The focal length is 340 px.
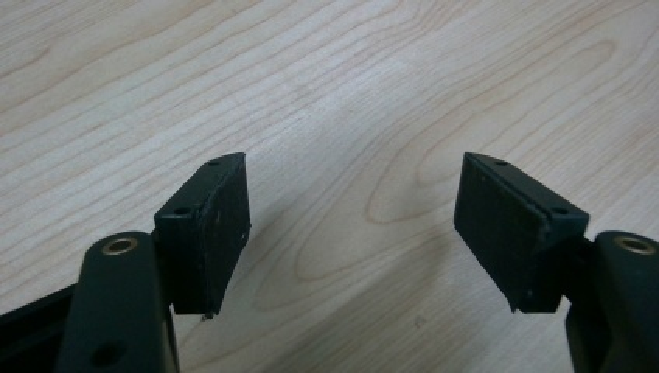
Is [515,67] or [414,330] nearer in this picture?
[414,330]

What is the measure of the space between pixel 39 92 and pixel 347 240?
130 millimetres

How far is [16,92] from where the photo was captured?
12.8 centimetres

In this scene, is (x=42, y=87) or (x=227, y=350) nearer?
(x=227, y=350)

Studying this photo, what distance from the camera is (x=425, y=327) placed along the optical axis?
106 millimetres

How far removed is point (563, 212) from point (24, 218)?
15.9 cm

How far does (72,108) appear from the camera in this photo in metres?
0.126

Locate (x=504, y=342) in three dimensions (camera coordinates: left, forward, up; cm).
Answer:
(-5.4, 10.4, -4.9)

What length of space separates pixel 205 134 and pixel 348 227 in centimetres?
6.2

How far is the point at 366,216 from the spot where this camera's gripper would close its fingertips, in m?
0.010

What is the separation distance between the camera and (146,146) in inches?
4.81

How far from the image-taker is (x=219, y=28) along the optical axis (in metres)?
0.138

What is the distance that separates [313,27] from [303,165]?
6.1 centimetres

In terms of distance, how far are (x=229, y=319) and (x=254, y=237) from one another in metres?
0.027

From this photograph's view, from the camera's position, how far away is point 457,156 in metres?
0.122

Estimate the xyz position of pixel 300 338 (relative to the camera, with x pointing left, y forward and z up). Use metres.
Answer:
(0.009, 0.104, -0.047)

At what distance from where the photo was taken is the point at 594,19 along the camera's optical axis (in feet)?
0.463

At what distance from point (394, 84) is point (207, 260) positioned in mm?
95

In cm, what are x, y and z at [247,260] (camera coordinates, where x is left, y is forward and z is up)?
(2.7, 11.1, -2.4)

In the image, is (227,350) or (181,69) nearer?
(227,350)

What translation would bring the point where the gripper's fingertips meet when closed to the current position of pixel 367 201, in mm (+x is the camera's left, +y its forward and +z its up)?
(-3, 5, -3)

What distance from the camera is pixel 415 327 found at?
10.6 cm

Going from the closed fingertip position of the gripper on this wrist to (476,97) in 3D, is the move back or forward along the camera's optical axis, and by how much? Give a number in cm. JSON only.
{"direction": "forward", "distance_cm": 1.8}

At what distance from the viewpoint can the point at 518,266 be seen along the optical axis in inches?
3.01

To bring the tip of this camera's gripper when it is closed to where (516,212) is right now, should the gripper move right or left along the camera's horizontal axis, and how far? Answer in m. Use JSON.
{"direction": "right", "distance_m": 0.032}
